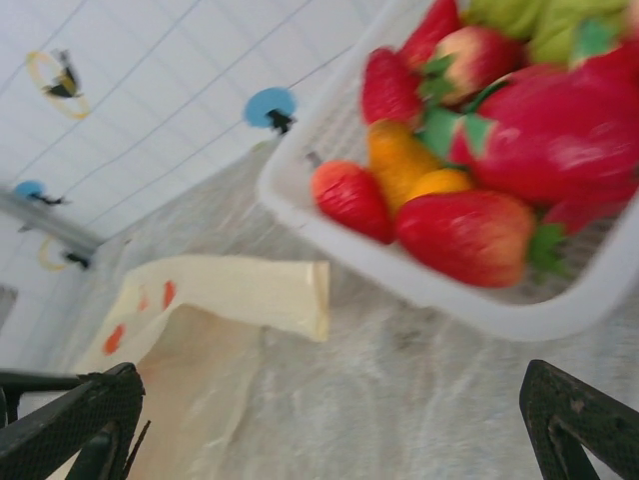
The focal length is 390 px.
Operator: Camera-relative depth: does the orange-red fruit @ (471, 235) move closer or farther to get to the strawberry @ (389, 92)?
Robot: farther
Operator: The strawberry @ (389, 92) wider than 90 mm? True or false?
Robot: False.
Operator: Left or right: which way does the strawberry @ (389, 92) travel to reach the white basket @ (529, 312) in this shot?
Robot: right
